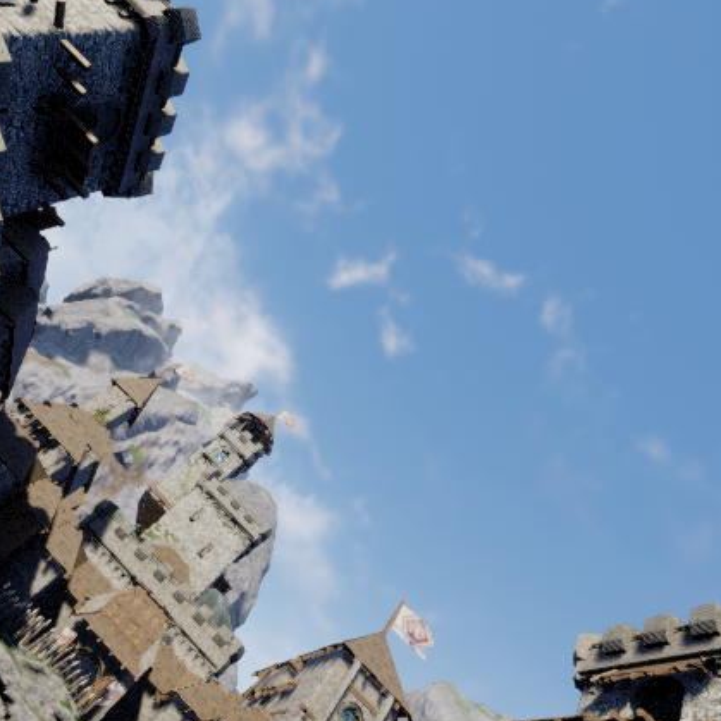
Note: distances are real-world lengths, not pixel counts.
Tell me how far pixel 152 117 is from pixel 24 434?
2229 centimetres

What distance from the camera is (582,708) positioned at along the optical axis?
3060 cm

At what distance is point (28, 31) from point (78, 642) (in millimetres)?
35168

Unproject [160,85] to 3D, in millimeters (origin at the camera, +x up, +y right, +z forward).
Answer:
(14729, -11131, 30596)

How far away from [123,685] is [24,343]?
23764 millimetres

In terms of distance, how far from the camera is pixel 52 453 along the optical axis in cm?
3973

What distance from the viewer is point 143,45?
28.4 m

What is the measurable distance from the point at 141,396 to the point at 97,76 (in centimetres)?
3329

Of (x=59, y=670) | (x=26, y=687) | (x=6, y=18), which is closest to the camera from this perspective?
(x=6, y=18)

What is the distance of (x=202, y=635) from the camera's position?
51446 mm

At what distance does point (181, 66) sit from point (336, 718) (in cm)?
4113

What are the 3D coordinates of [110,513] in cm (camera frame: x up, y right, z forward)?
(-1623, -2657, 5349)

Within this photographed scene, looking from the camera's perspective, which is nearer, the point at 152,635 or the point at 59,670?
the point at 59,670

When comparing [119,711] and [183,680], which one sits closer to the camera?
[119,711]

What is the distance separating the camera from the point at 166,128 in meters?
33.1

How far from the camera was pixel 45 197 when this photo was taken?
30163 millimetres

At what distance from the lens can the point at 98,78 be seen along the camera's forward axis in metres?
27.7

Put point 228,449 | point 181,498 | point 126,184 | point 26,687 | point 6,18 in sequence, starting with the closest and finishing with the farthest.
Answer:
point 6,18
point 26,687
point 126,184
point 181,498
point 228,449

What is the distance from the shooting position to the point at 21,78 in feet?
78.8

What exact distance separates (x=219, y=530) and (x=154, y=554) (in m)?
9.58

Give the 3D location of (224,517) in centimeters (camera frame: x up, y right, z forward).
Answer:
(-2004, -1760, 6622)

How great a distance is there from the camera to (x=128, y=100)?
30.4 meters

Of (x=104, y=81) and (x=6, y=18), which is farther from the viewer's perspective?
(x=104, y=81)
